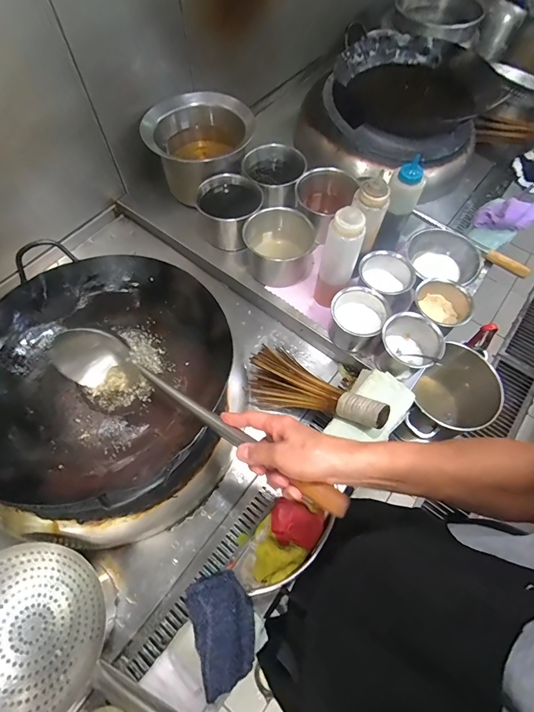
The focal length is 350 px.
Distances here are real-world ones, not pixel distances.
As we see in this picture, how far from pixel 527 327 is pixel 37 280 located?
204.6cm

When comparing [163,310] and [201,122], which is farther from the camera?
[201,122]

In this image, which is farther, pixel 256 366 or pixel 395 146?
pixel 395 146

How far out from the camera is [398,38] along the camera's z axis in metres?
1.04

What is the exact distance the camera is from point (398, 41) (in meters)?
1.03

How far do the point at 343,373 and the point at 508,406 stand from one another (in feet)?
3.88

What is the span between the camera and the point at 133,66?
0.90m

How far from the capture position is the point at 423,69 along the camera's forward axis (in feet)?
3.41

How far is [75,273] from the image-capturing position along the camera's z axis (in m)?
0.66

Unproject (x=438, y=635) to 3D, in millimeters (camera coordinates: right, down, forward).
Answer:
(123, 201, 252)

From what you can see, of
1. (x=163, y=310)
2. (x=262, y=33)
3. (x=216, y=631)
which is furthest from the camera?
(x=262, y=33)

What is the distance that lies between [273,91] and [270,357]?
1063 millimetres

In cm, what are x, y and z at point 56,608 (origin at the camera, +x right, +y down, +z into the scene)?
(-34.0, 40.9, 56.6)

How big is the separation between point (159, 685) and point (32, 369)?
0.53 meters

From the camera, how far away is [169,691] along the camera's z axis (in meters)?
0.48

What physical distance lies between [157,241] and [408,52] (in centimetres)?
92.2

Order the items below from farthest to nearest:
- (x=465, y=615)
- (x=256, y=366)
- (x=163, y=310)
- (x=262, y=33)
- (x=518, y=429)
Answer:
(x=518, y=429), (x=262, y=33), (x=256, y=366), (x=163, y=310), (x=465, y=615)

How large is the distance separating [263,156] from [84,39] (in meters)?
0.50

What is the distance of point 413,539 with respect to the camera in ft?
1.21

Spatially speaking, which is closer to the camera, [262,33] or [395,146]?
[395,146]

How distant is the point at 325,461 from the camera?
0.39 m

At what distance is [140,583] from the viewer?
0.62 m

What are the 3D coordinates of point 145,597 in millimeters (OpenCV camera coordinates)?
(-212, 422, 613)
